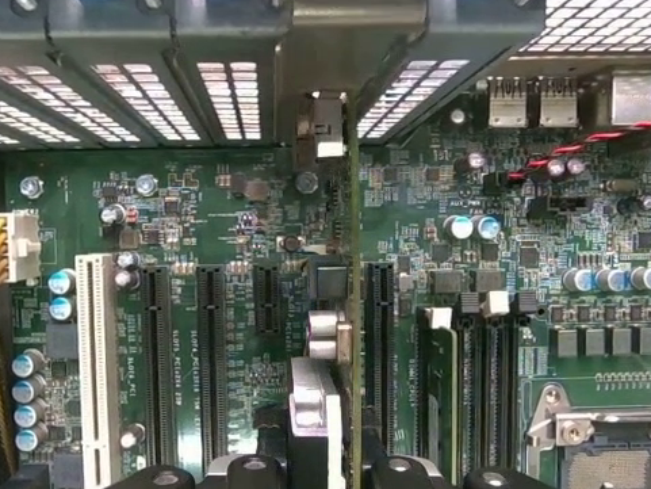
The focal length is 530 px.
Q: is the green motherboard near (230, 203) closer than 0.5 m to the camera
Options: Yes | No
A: Yes
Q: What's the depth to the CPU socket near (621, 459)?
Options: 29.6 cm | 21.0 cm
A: 21.0 cm
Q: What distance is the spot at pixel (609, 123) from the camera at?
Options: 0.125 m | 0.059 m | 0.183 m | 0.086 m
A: 0.183 m
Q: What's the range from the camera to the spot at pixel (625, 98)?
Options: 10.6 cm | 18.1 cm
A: 18.1 cm
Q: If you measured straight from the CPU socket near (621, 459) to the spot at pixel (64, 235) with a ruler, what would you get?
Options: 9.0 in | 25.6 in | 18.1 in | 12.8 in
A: 9.0 in
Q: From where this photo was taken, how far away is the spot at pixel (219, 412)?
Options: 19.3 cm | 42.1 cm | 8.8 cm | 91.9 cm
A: 19.3 cm
